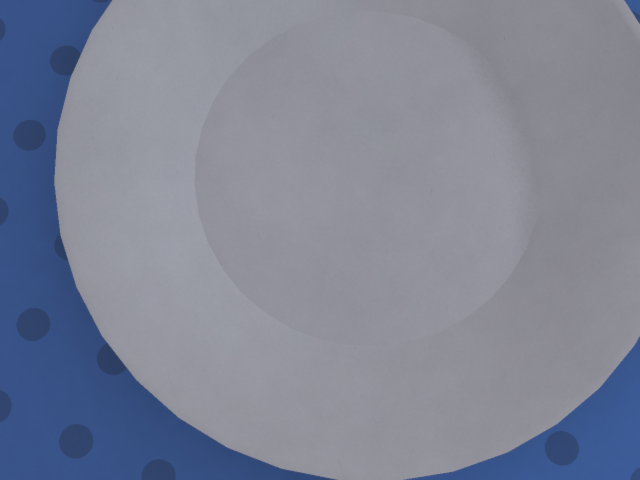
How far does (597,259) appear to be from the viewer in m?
0.42

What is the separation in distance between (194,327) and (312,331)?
0.04 meters

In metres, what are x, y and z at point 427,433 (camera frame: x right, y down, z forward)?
(0.035, 0.062, 0.401)

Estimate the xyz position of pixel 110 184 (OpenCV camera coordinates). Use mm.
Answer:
(-71, -19, 421)

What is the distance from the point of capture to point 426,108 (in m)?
0.44

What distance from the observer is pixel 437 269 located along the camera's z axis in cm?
42.5

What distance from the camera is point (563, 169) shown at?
16.94 inches

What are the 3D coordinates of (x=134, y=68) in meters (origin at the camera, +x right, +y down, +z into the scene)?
(-0.064, -0.059, 0.429)

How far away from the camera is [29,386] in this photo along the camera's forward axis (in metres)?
0.42

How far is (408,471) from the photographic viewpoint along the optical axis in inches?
15.55

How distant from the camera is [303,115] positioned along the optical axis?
1.434 ft

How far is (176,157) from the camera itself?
0.43 metres

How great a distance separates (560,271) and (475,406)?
5.5cm

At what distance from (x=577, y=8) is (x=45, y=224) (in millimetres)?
199

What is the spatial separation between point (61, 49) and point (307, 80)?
0.09m

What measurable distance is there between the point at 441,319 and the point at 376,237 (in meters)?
0.04

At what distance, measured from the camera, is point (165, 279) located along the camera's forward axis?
0.42 metres
